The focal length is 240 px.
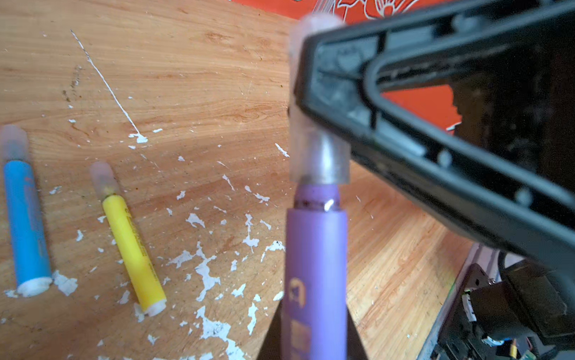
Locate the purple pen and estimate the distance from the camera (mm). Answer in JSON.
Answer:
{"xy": [314, 282], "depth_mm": 51}

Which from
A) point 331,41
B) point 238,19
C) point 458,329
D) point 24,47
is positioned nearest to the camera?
point 331,41

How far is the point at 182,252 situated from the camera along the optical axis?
22.8cm

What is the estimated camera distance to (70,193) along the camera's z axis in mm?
218

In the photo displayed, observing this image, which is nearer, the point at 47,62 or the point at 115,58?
the point at 47,62

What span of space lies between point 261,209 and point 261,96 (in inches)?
8.19

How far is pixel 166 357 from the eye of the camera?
185 millimetres

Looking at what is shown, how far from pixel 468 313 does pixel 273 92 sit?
445mm

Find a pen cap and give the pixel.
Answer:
[319,154]

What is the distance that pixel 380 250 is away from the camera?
0.333 m

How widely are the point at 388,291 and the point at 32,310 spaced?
0.326 meters

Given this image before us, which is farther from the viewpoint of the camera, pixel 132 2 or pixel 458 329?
pixel 132 2

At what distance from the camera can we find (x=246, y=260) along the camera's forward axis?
247mm

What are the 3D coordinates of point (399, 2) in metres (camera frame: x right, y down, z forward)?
(0.294, -0.433, 0.590)

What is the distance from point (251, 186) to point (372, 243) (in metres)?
0.186

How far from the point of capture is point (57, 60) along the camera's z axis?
0.284 meters

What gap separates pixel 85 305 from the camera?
18.4 centimetres

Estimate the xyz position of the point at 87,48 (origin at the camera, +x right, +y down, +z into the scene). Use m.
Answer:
(-0.242, -0.150, 0.309)

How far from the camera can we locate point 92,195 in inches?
8.80
